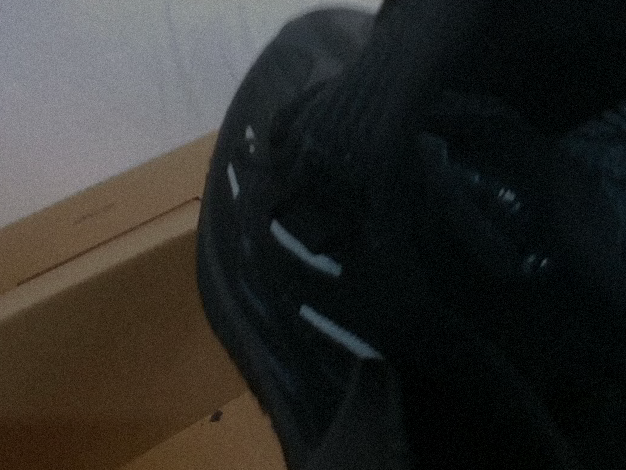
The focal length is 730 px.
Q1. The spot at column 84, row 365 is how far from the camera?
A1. Somewhere near 35.5 cm.

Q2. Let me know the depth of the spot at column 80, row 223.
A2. Around 52.7 cm.

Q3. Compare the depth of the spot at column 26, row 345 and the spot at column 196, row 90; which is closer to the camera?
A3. The spot at column 26, row 345 is closer to the camera.

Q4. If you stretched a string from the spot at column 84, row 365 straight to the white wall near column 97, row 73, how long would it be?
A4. Best guess: 22.0 cm.

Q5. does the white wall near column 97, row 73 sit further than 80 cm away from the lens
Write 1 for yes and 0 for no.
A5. 0

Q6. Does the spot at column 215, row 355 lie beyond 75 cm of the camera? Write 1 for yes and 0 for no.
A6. 0

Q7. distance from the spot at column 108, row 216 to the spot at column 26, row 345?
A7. It's about 21.2 cm.

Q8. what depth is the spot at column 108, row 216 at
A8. Approximately 53.5 cm.

